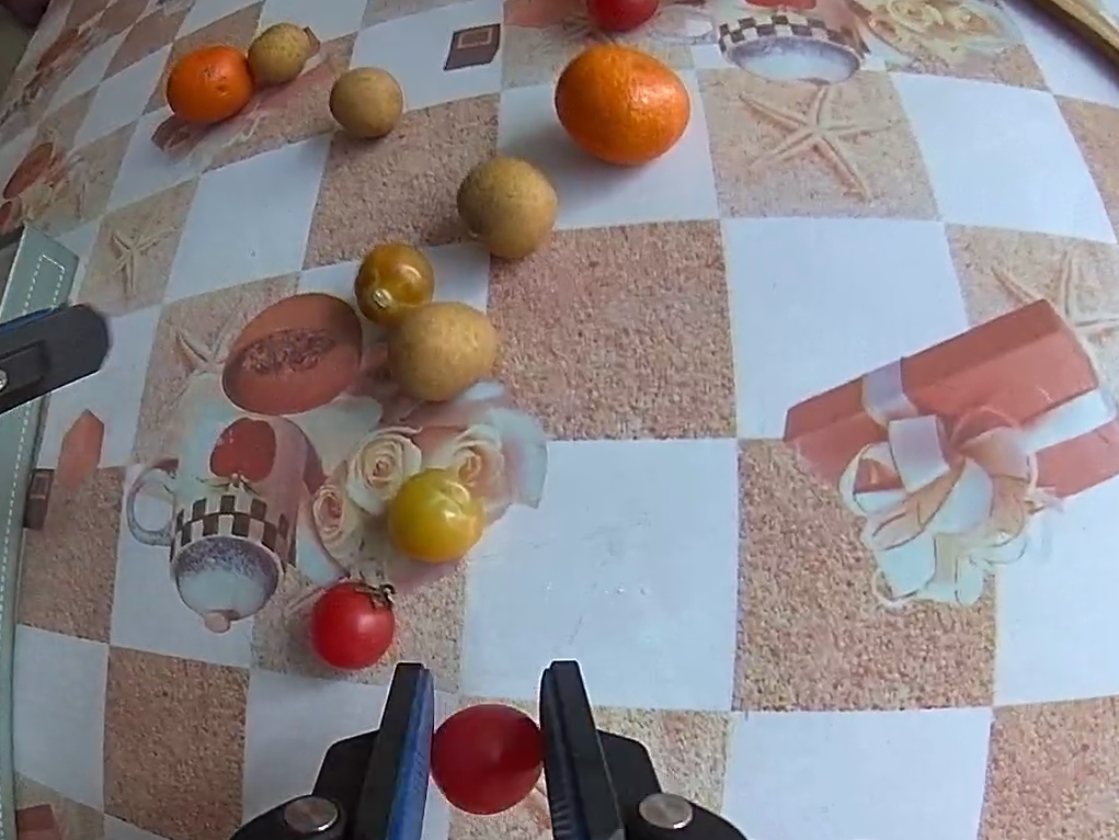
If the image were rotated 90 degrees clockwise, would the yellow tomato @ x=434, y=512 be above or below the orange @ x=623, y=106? above
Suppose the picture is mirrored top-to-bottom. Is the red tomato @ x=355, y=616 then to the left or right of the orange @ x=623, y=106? left
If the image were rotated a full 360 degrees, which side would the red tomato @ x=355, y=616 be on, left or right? left
